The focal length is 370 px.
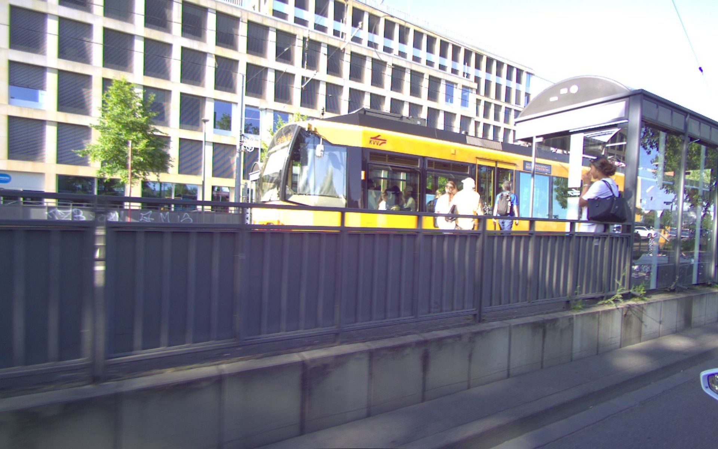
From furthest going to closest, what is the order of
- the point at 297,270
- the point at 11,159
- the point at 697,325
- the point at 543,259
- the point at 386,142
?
1. the point at 11,159
2. the point at 386,142
3. the point at 697,325
4. the point at 543,259
5. the point at 297,270

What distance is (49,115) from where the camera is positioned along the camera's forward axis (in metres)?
27.0

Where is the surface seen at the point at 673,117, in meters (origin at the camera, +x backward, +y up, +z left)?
(-5.24, 1.50, -4.44)

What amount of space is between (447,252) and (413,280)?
0.42 metres

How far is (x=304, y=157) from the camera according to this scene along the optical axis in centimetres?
760

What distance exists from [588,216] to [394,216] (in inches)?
182

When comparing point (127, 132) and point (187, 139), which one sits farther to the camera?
point (187, 139)

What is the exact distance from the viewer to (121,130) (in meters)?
22.9

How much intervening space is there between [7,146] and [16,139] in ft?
2.31

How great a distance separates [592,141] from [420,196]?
366 centimetres

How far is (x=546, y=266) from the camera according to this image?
3.88m

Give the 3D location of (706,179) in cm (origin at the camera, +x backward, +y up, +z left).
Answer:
(-616, 76, -576)

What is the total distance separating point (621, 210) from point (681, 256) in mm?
3133

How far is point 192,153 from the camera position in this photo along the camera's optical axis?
32288mm

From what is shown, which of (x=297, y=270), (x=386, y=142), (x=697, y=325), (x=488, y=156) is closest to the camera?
(x=297, y=270)

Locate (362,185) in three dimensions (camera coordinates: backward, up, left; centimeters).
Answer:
(-804, 87, -3)

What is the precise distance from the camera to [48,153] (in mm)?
27064

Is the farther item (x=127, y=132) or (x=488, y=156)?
(x=127, y=132)

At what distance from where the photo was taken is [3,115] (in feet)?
84.5

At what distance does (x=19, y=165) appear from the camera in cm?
2630

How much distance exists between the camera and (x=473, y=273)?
10.8 feet

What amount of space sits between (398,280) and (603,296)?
300 cm

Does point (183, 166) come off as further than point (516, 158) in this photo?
Yes
